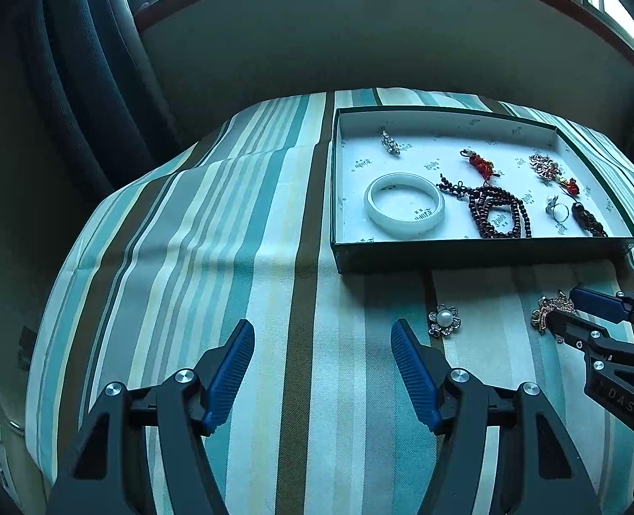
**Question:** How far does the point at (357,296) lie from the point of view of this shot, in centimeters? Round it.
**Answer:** Around 17cm.

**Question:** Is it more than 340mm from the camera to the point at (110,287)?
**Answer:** no

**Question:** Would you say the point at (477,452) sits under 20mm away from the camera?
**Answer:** no

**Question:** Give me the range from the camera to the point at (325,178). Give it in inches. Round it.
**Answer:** It's 10in away.

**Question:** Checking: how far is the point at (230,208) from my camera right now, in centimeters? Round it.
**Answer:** It's 25cm away.

